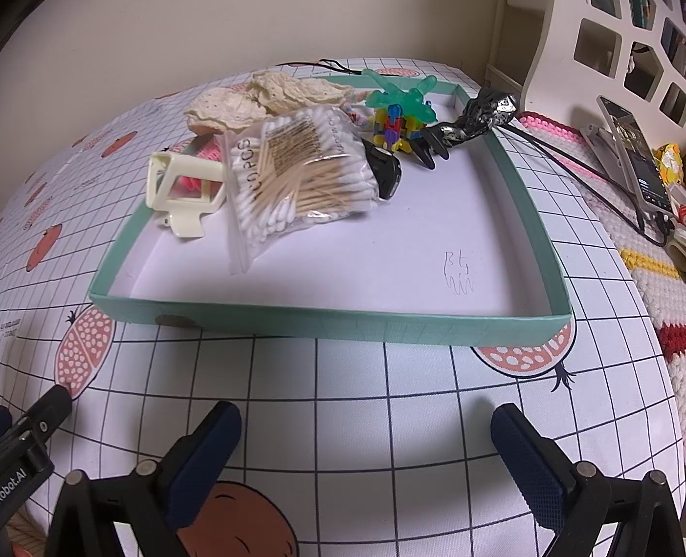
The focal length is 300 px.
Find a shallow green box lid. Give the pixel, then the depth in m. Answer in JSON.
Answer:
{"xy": [338, 321], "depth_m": 0.110}

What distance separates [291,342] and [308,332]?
0.011 meters

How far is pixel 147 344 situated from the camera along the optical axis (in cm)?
13.1

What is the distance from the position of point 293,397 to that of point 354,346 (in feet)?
0.109

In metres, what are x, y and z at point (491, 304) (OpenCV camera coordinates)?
(0.070, 0.011, 0.129)

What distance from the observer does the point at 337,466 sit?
3.73 inches

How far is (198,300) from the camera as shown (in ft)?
0.469

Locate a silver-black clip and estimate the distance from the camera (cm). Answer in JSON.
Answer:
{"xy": [475, 119], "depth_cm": 17.1}

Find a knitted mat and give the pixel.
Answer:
(671, 276)

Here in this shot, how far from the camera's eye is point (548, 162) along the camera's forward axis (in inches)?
8.64

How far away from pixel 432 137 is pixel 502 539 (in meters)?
0.212

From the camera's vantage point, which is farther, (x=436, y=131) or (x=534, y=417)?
(x=436, y=131)

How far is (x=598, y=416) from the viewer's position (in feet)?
0.302

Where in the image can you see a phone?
[636, 163]

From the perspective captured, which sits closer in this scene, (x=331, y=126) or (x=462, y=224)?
(x=331, y=126)

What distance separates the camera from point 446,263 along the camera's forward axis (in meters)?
0.146

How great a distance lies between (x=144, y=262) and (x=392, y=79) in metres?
0.290

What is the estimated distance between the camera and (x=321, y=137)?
13.2 centimetres

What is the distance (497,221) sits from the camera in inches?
6.43

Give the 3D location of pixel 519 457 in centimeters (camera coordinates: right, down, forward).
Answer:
(5.6, 5.5, 7.0)

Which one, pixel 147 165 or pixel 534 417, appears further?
pixel 147 165
